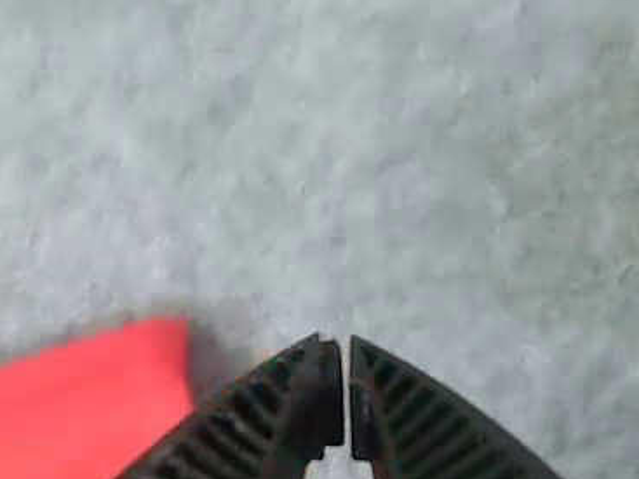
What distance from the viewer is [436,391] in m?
0.115

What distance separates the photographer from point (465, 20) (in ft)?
0.589

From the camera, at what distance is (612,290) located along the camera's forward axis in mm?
171

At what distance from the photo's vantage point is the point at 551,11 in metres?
0.177

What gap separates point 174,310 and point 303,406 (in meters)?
0.074

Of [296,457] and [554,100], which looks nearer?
[296,457]

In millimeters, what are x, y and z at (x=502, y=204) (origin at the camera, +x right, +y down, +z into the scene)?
(41, -8, 175)

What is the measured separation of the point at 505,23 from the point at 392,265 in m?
0.061

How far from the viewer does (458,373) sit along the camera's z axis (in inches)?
6.86

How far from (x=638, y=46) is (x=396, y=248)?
7.1cm

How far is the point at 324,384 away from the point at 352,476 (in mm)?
61

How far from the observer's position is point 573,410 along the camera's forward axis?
6.70 inches

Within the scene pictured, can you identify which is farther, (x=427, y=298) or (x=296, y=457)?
(x=427, y=298)

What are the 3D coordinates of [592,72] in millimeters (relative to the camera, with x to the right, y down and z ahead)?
(62, -38, 175)

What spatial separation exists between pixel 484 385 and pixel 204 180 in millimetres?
79

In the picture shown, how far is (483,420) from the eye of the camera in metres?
0.107

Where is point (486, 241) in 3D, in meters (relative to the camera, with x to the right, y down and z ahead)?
(0.038, 0.000, 0.175)

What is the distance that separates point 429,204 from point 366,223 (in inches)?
0.59

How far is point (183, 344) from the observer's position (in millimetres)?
180

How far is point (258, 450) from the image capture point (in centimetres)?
10.5

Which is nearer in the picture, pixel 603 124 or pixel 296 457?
pixel 296 457
